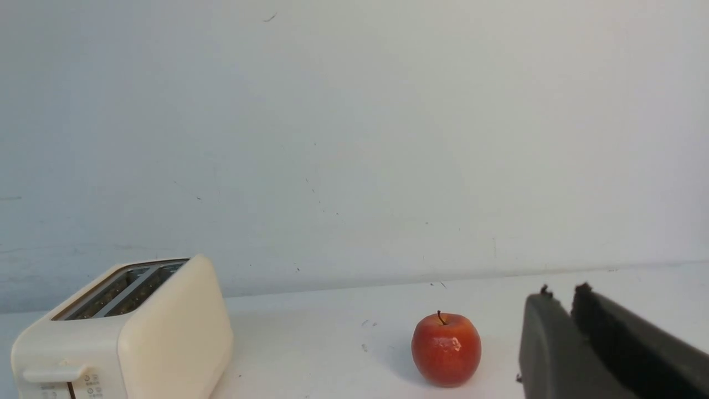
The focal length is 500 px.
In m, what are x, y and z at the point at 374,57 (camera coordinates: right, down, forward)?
(0.014, -0.225, 0.746)

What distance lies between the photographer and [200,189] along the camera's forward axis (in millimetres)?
852

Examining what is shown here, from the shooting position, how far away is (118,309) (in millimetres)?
513

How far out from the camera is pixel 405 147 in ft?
2.573

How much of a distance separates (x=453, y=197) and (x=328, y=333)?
0.941ft

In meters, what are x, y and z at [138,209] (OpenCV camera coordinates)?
(-0.396, 0.001, 0.880)

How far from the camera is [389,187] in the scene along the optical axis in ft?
2.653

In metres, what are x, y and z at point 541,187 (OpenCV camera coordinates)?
(0.273, -0.034, 0.778)

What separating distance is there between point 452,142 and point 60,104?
639 millimetres

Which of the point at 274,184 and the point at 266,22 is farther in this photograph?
the point at 274,184

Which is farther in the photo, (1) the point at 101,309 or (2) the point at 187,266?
(2) the point at 187,266

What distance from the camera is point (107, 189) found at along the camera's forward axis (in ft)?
2.863

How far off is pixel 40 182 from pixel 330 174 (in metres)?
0.514

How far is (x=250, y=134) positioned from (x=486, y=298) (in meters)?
0.450

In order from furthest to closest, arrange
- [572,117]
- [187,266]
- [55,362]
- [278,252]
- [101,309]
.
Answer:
[278,252] > [572,117] > [187,266] > [101,309] > [55,362]

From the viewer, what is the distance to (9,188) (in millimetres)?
889

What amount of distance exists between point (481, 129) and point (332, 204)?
0.874 ft

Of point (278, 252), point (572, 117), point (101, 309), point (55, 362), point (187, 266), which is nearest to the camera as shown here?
point (55, 362)

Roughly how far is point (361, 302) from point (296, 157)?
0.258m

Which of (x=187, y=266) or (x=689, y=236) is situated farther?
(x=689, y=236)

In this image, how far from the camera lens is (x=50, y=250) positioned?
0.932m

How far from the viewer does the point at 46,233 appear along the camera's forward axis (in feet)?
3.008

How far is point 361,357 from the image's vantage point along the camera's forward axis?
658 millimetres
